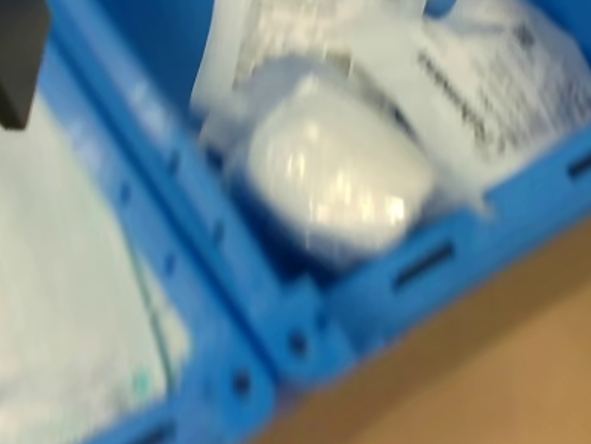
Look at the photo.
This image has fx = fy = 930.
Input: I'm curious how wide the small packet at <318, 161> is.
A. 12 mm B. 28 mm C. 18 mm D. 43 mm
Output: D. 43 mm
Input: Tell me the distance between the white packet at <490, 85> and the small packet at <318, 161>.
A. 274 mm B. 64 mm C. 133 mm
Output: B. 64 mm
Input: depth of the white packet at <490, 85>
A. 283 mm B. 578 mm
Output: A. 283 mm
